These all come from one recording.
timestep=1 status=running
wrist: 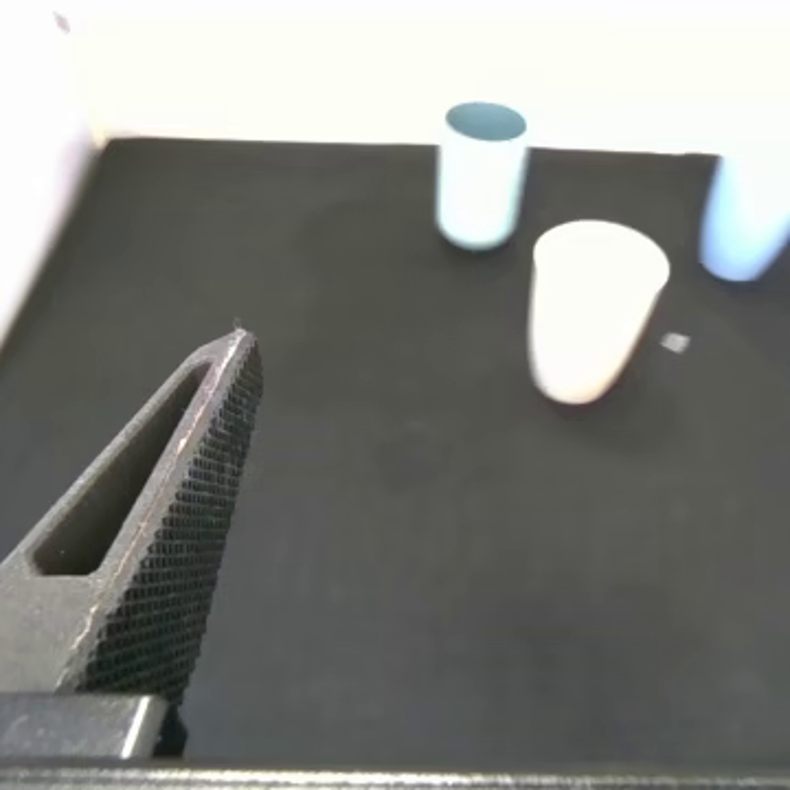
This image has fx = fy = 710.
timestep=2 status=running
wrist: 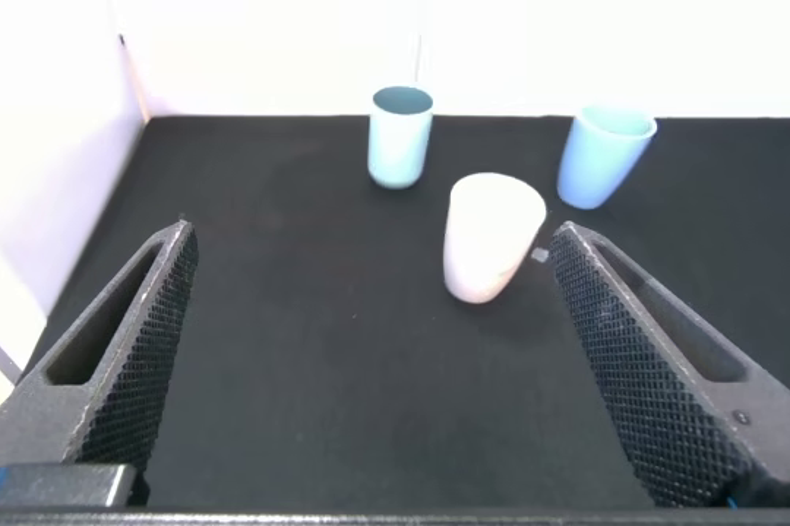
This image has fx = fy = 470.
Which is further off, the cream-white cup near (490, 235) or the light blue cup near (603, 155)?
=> light blue cup
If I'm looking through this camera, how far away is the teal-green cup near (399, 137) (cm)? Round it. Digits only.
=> 51
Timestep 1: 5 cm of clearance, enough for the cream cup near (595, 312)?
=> Nope
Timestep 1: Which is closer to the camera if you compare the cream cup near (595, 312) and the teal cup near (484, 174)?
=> cream cup
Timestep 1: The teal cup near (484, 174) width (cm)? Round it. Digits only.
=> 7
